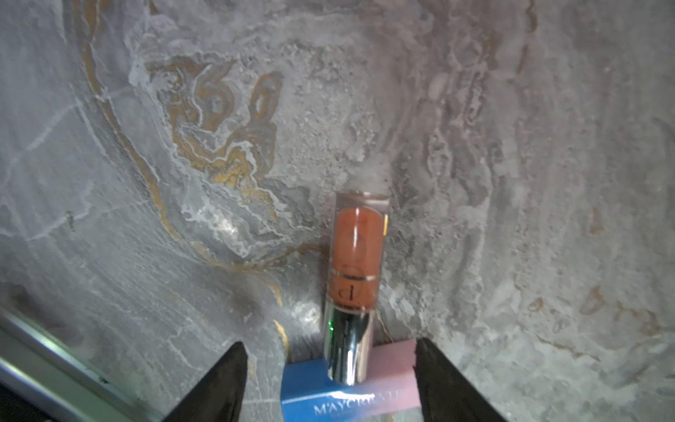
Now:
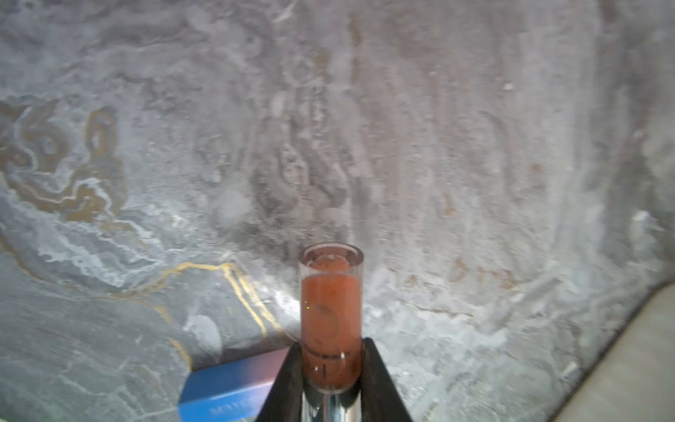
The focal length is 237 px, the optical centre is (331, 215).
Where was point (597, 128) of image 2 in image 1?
out of view
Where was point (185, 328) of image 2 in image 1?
[293, 314]
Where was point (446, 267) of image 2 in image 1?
[579, 295]
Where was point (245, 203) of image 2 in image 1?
[382, 188]
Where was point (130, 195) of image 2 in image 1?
[276, 163]
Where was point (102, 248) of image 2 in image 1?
[237, 214]
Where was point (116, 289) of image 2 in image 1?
[240, 259]
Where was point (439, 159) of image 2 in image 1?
[595, 167]
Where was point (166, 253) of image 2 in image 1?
[294, 230]
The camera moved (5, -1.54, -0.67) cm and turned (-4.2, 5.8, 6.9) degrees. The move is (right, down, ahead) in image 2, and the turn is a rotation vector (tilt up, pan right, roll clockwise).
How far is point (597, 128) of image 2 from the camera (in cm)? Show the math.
Same point in image 1: out of view, so can't triangulate
Depth by eye ≈ 14.3 cm
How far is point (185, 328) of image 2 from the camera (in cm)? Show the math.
Same point in image 1: (293, 314)
Lens distortion: small, but non-square pixels can throw off triangulation
Depth by eye ≈ 12.1 cm
